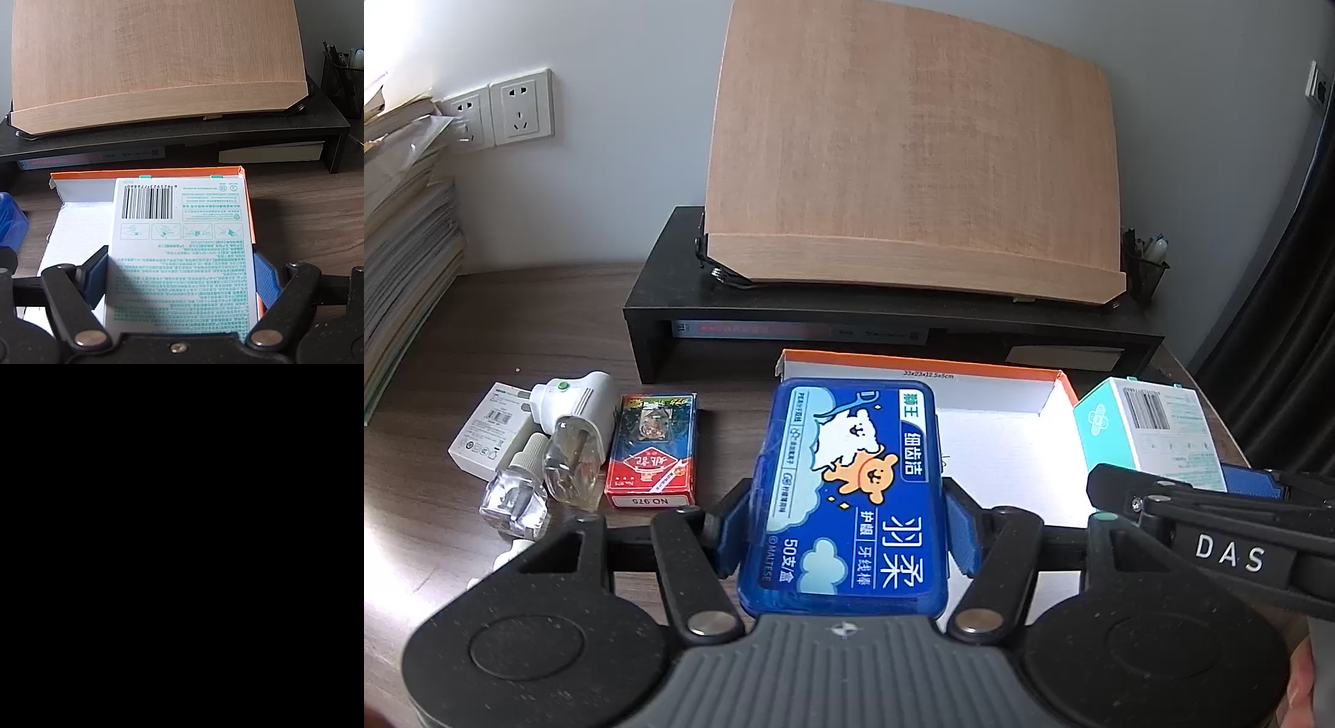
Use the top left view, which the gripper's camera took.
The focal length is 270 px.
Is the barcode at (148, 202)'s width bigger than 0.03 m? Answer: no
